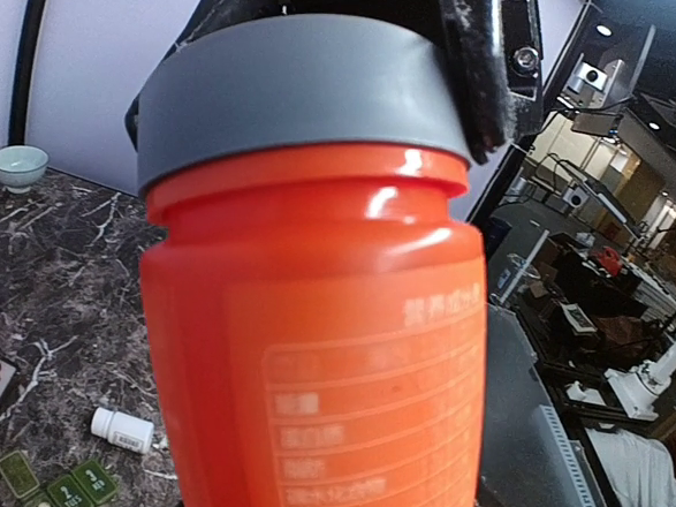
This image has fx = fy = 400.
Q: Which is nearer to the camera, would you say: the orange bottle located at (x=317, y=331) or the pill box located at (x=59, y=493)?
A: The orange bottle, I think.
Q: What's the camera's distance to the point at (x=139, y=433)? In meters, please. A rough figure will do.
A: 0.31 m, roughly.
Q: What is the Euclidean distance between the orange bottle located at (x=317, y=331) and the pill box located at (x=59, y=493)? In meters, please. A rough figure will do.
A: Somewhere around 0.35 m.
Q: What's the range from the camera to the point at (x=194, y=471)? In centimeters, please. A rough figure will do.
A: I'd estimate 5 cm.
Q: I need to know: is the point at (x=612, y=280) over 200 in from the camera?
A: No
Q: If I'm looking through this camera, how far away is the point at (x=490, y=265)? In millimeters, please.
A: The point at (x=490, y=265) sits about 916 mm away.
